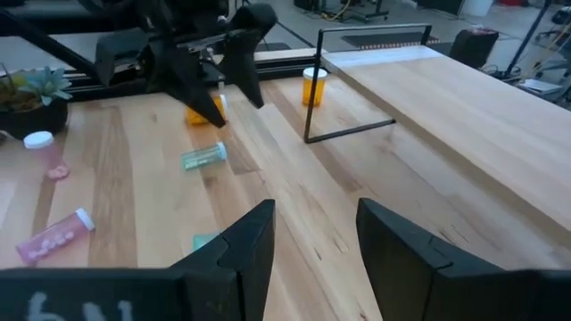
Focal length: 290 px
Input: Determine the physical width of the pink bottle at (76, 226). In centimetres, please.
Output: 2.5 centimetres
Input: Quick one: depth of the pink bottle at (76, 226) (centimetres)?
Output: 30.4 centimetres
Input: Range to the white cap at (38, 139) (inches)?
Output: 13.5 inches
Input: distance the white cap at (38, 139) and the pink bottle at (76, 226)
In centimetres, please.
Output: 12.6 centimetres
